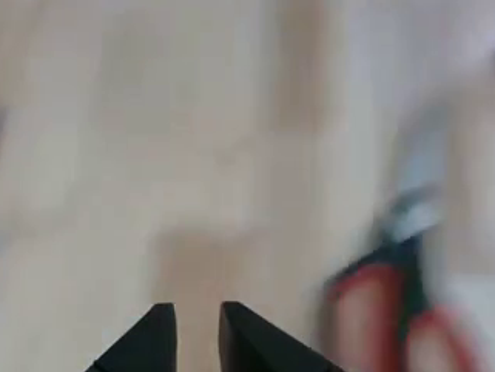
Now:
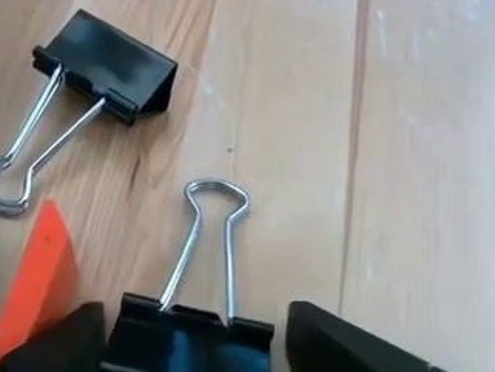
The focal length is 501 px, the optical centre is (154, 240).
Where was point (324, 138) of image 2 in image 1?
[90, 152]
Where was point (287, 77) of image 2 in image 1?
[76, 120]
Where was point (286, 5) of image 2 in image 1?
[81, 79]
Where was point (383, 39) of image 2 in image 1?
[131, 98]
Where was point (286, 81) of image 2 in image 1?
[75, 122]
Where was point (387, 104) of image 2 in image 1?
[126, 134]
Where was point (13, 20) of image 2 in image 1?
out of view
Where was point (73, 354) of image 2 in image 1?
on the gripper
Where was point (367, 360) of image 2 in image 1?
on the gripper
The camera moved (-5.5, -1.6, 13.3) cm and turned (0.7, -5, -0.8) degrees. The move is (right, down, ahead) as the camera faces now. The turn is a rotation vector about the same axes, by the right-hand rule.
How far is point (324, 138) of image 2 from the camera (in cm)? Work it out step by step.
Match in image 1: (90, 152)
Lens distortion: small
Corrected for the turn = (90, 152) rotated by (-0.7, 5, 0.8) degrees = (135, 158)
Parallax in x = 135 - 324 = -189 px
Pixels from centre = 135 - 154 = -19 px
Depth = (focal length · move right - pixels from centre · move ahead) / parallax = (501 · (-5.5) - (-19) · 13.3) / (-189) = (-2755.5 - (-252.7)) / (-189) = -2502.8 / (-189) = 13.2 cm
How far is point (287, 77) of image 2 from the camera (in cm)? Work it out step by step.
Match in image 1: (76, 120)
Lens distortion: small
Corrected for the turn = (76, 120) rotated by (-0.7, 5, 0.8) degrees = (122, 127)
Parallax in x = 122 - 287 = -165 px
Pixels from centre = 122 - 154 = -32 px
Depth = (focal length · move right - pixels from centre · move ahead) / parallax = (501 · (-5.5) - (-32) · 13.3) / (-165) = (-2755.5 - (-425.6)) / (-165) = -2329.9 / (-165) = 14.1 cm
